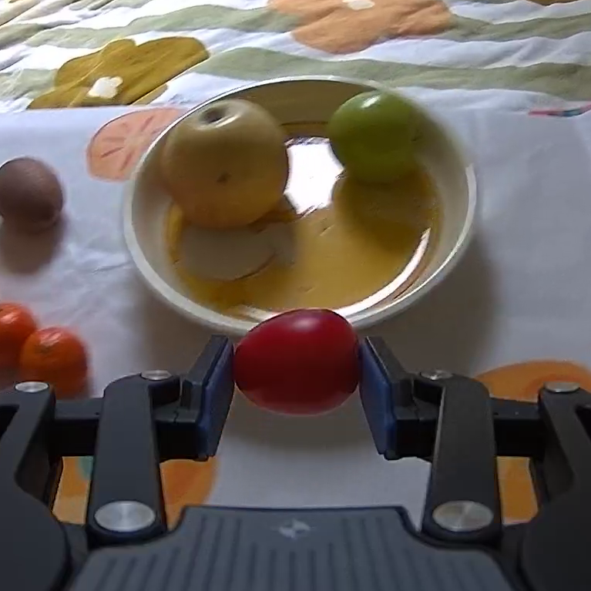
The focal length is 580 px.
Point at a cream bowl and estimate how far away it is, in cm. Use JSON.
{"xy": [455, 234], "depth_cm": 28.9}
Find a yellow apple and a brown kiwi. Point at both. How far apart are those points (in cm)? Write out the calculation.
Yellow apple: at (225, 161), depth ≈ 29.8 cm
Brown kiwi: at (27, 193), depth ≈ 34.2 cm
Difference across the image ≈ 13.6 cm
Depth difference = 34.2 − 29.8 = 4.4 cm
Distance = √(difference across the image² + depth difference²) = √(13.6² + 4.4²) = 14.3 cm
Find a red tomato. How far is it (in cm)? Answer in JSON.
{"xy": [297, 361], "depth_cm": 12.7}
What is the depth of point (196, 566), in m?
0.049
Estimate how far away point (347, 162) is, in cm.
33.0
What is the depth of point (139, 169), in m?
0.335
